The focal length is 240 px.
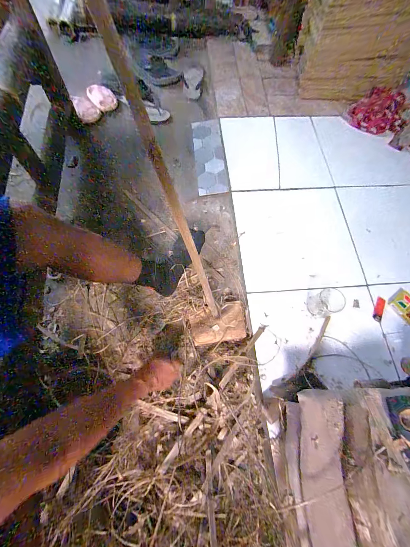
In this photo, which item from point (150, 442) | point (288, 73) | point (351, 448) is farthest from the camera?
point (288, 73)

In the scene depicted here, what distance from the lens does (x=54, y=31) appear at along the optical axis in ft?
3.929

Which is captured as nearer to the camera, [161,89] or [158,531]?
[158,531]

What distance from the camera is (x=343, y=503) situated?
0.396 m

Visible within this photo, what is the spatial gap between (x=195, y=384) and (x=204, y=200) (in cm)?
64.5

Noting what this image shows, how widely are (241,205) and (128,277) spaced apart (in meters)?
0.477

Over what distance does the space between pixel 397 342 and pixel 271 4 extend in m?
1.377

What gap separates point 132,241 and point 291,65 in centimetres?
101.6

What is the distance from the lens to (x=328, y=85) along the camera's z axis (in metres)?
1.054

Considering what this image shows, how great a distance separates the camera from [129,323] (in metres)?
0.728

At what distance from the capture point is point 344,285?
2.492 ft

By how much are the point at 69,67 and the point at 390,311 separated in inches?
70.27

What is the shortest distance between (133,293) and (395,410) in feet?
2.434

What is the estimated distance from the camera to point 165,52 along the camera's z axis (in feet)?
4.078

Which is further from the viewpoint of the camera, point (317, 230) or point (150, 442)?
point (317, 230)

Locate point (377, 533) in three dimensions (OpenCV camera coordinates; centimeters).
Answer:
(28.3, 42.8, 35.8)

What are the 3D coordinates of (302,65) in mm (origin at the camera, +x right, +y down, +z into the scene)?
(403, -858, 1069)

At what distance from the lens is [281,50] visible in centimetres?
109.7

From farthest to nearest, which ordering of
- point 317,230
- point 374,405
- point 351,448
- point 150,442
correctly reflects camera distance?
point 317,230 → point 150,442 → point 374,405 → point 351,448

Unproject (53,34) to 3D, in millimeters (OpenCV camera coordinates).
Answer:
(-716, -1116, 1204)

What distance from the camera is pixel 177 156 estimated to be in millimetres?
1014

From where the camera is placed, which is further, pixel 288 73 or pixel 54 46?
pixel 54 46

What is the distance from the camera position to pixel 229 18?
1.171 meters
